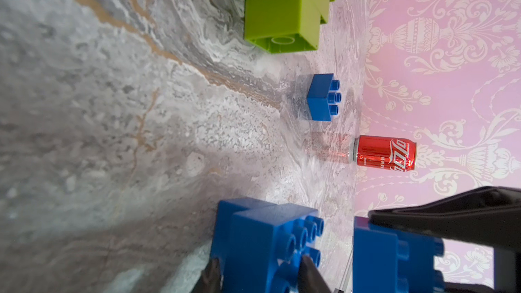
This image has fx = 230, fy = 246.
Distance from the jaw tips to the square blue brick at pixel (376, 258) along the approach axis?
0.014 meters
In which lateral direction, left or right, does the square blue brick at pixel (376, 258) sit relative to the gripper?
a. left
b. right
b.
